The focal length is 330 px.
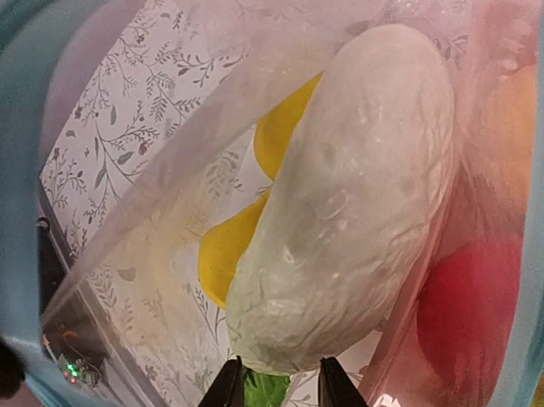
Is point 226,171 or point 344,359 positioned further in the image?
point 226,171

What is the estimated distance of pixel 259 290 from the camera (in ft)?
0.299

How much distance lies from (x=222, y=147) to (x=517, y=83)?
0.200 metres

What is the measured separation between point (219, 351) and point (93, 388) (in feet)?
0.593

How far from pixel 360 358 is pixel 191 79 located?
0.845 ft

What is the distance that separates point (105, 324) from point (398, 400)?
0.874 ft

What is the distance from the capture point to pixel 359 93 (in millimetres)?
74

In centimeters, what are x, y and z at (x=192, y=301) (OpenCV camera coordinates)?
(-6.0, 7.5, 24.3)

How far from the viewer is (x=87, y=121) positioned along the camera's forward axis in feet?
1.136

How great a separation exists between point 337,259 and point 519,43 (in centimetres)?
20.8

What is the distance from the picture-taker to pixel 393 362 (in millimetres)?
168

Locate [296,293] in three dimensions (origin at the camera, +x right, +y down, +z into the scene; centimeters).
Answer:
(0.6, 2.4, 8.5)

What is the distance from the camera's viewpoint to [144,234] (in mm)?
275

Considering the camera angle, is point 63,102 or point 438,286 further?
point 63,102

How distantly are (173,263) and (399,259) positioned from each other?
0.210 m

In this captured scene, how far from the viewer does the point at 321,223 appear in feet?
0.261

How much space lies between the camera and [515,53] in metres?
0.163

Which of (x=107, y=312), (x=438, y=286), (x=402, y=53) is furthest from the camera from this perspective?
(x=107, y=312)

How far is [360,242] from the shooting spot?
78mm

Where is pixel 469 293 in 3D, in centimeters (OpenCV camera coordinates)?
(8.0, 3.6, 11.5)

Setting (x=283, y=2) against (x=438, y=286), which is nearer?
(x=438, y=286)

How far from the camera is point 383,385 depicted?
16.9 centimetres

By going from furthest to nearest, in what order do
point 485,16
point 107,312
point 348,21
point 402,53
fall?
point 107,312 → point 348,21 → point 485,16 → point 402,53
